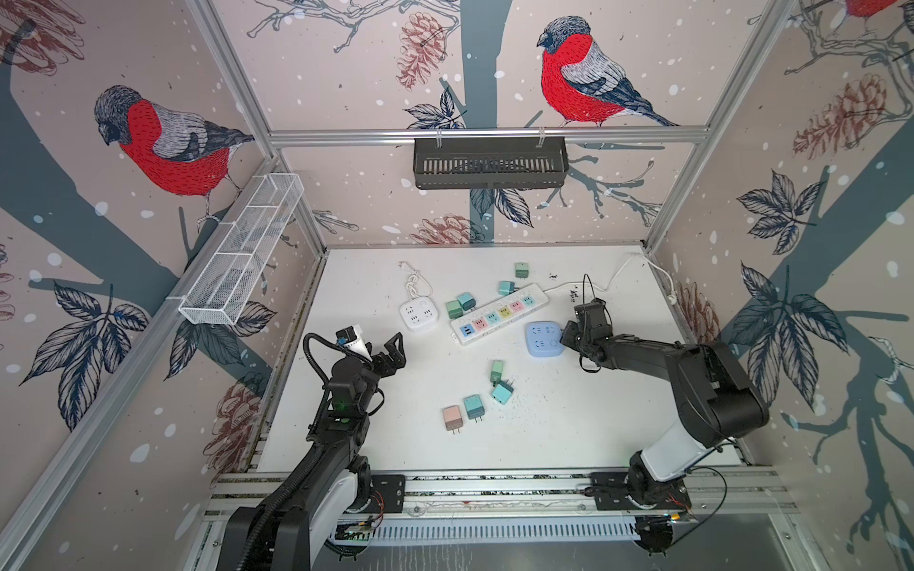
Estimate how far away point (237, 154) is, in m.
0.858
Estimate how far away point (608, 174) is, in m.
1.073
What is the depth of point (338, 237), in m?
1.247
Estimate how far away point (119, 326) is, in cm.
57.0
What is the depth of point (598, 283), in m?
1.100
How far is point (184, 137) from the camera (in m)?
0.706
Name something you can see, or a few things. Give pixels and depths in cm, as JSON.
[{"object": "white mesh shelf", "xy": [209, 301], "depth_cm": 70.1}, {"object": "teal plug adapter by strip", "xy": [505, 288], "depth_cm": 109.0}, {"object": "teal plug adapter", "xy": [467, 302], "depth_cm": 105.1}, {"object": "teal plug adapter front", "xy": [475, 409], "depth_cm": 84.6}, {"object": "black wire basket", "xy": [451, 165], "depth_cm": 107.9}, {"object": "pink plug adapter", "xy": [453, 419], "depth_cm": 83.3}]
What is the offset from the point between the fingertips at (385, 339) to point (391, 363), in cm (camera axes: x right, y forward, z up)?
3.4, -8.3, -3.9
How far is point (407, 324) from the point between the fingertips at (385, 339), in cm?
14.8
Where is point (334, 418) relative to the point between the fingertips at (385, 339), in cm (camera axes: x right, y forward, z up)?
-4.9, -20.1, -11.2
